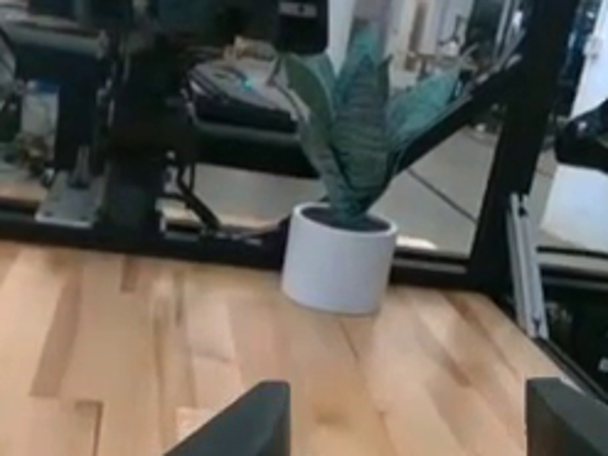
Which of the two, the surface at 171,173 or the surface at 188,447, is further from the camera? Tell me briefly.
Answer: Probably the surface at 171,173.
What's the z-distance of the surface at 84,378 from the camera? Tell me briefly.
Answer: Maybe 49.9 centimetres.
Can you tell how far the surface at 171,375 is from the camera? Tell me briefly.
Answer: 51.7 centimetres, roughly.
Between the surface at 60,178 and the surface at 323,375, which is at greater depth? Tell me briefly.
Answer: The surface at 60,178 is further away.
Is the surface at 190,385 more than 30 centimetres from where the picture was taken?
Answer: Yes.
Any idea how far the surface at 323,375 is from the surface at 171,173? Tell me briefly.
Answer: My estimate is 28.0 centimetres.
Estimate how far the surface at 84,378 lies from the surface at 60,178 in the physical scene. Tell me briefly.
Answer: About 36.9 centimetres, straight-line.
